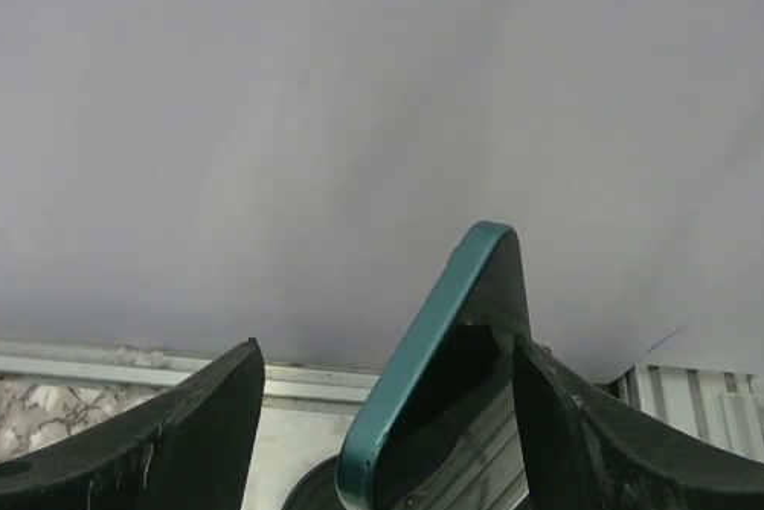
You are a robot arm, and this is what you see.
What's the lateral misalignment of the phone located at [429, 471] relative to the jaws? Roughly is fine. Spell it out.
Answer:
right one centimetre
